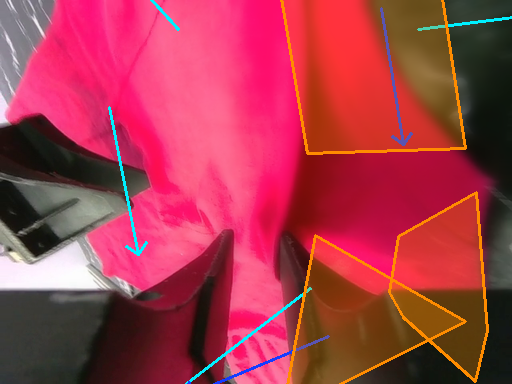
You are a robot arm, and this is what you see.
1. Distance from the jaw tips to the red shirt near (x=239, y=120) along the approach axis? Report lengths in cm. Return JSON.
{"result_cm": 5.4}
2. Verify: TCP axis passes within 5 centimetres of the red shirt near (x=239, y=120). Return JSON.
{"result": true}
